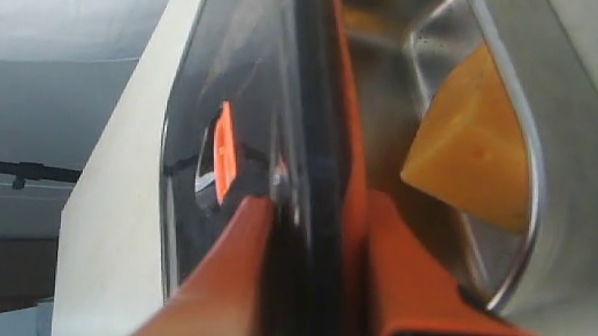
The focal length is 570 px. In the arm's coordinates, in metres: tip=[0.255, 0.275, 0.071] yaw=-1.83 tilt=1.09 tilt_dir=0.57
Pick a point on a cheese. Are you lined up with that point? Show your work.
Cheese: pixel (476, 138)
Where the gripper would land if lowered vertically: (572, 251)
Error right in the image ≈ -0.007 m
Error up in the image ≈ 0.032 m
Image right, in the arm's axes = (cos(yaw), sin(yaw)) = (cos(-1.83), sin(-1.83)) = (-0.256, -0.967)
Image up, in the arm's axes = (-sin(yaw), cos(yaw)) = (0.967, -0.256)
Move = error right × image right + error up × image up = -0.007 × (-0.256, -0.967) + 0.032 × (0.967, -0.256) = (0.033, -0.001) m
New position = tip + move = (0.255, 0.275) + (0.033, -0.001) = (0.288, 0.274) m
Length of the move = √(0.033² + (-0.001)²) = 0.033 m
Lined up (within 0.02 m)? 0.033 ≥ 0.02, so no
